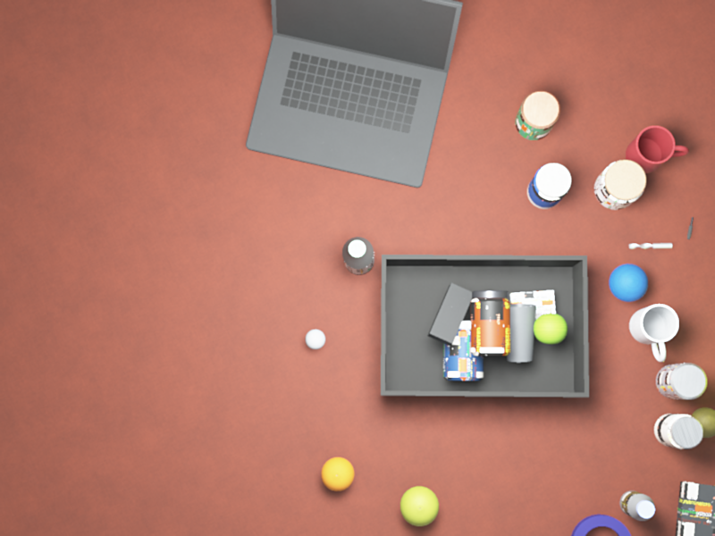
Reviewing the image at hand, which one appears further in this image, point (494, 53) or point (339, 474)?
point (494, 53)

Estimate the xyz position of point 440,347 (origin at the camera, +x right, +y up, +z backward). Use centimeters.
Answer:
(16.1, -15.5, -220.1)

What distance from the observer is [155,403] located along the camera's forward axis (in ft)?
7.241

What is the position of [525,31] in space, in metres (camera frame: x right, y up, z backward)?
(0.337, 0.473, -2.269)

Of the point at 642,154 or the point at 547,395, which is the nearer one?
the point at 547,395

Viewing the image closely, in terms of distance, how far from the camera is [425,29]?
214.0cm

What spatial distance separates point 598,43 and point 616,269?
0.462 m

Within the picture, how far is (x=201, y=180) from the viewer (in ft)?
7.395

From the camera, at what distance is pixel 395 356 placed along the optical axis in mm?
2201

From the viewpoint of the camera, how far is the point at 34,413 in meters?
2.211

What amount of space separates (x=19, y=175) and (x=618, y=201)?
1176mm

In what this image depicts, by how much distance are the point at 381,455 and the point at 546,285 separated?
460mm

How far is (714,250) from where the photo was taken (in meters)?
2.210

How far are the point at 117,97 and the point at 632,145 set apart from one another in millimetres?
1021

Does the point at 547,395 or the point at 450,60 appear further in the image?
the point at 450,60

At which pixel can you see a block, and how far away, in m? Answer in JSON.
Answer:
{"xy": [450, 314], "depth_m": 2.101}

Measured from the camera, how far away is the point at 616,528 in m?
2.133

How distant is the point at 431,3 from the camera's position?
2.063 meters
